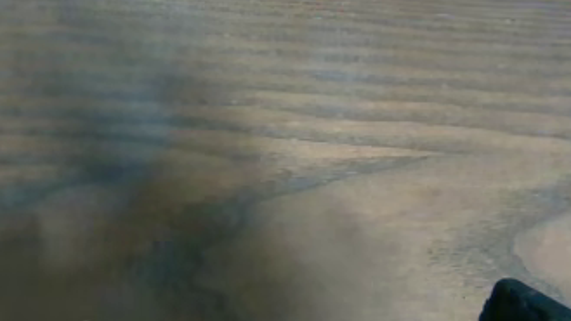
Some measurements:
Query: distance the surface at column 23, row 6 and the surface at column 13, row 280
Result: 3.8 inches
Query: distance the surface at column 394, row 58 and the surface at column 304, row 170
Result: 2.5 inches
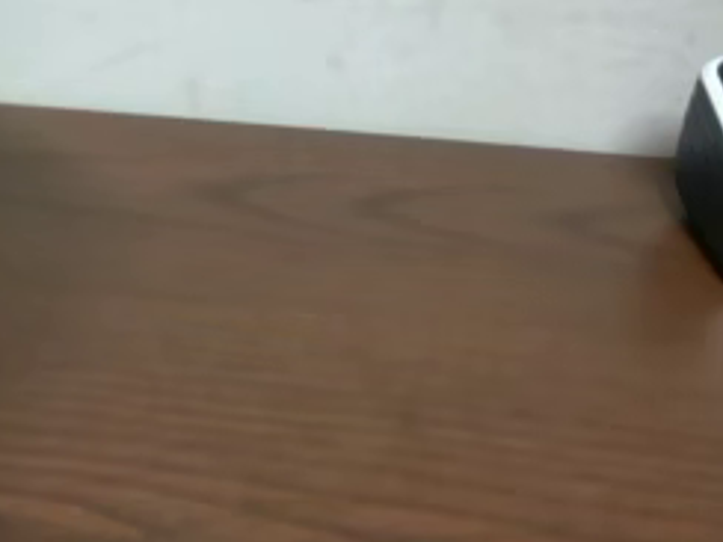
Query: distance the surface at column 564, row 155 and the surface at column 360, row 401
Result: 11.7 inches
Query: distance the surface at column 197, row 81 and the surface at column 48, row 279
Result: 8.0 inches
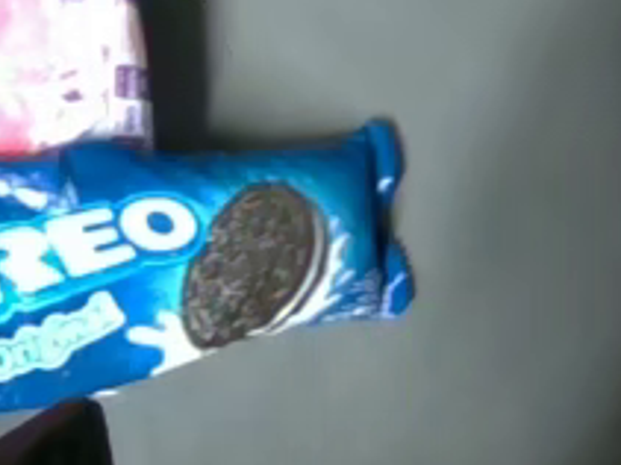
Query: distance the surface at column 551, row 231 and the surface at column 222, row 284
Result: 4.6 inches
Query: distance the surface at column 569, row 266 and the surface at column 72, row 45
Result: 6.6 inches
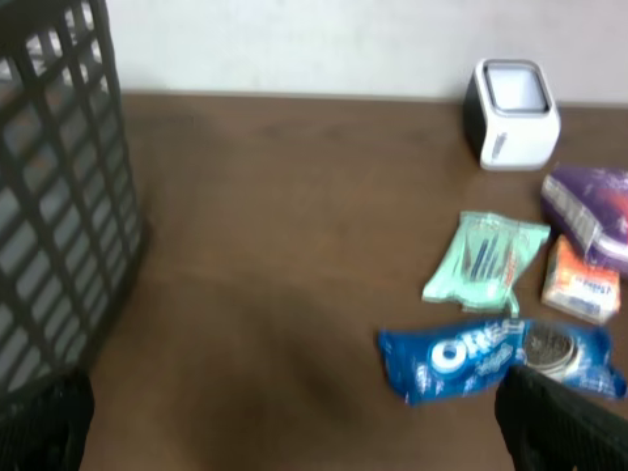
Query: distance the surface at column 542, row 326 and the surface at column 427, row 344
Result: 3.8 inches
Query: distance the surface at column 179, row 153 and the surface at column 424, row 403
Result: 15.6 inches
